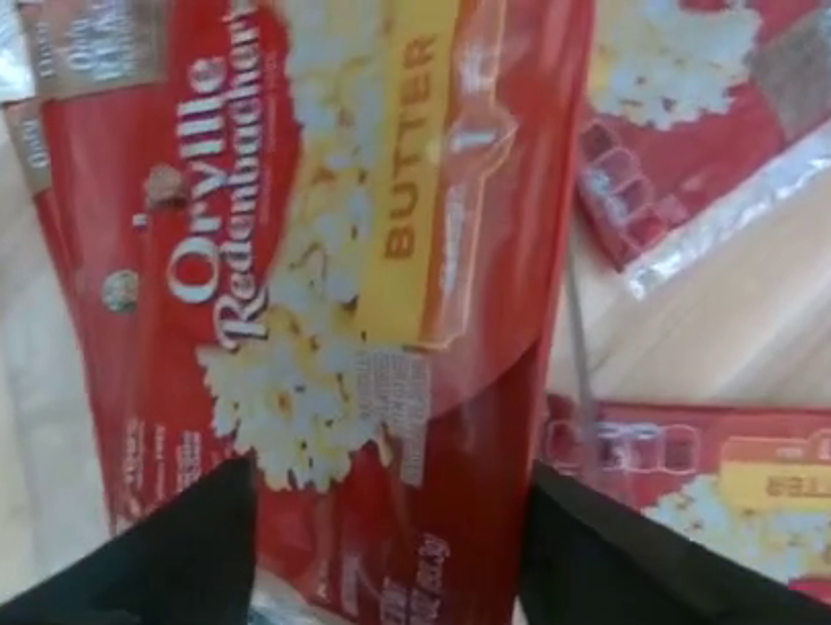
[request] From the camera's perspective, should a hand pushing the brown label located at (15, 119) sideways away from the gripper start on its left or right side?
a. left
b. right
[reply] b.
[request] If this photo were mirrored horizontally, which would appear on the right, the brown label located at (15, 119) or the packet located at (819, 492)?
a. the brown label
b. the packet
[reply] a.
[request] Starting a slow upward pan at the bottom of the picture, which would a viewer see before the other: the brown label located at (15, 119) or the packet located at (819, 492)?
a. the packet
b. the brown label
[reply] a.
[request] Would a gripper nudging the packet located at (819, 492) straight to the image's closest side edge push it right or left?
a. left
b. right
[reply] b.
